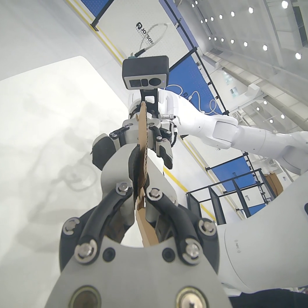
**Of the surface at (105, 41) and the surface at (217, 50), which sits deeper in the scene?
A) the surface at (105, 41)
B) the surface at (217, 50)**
B) the surface at (217, 50)

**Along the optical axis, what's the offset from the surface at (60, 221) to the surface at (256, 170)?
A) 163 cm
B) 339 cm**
A) 163 cm

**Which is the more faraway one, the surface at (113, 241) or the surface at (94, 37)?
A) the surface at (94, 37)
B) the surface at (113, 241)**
A) the surface at (94, 37)

